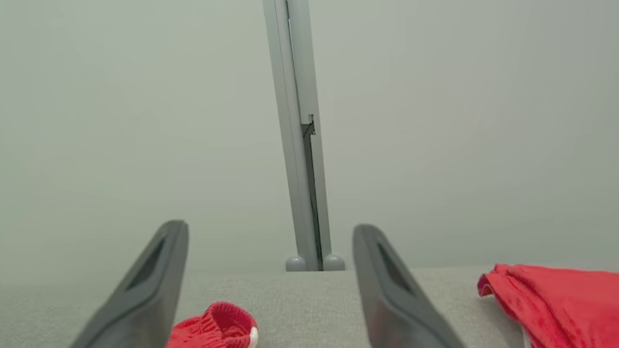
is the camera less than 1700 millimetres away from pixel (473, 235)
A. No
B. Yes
B
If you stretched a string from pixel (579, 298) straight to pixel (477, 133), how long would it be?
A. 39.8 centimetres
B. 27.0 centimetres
A
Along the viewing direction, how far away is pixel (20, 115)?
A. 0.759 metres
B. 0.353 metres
A
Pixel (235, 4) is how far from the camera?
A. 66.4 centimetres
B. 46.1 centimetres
A
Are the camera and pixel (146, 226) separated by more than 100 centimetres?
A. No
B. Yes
A
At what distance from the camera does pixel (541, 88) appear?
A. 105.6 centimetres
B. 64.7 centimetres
B
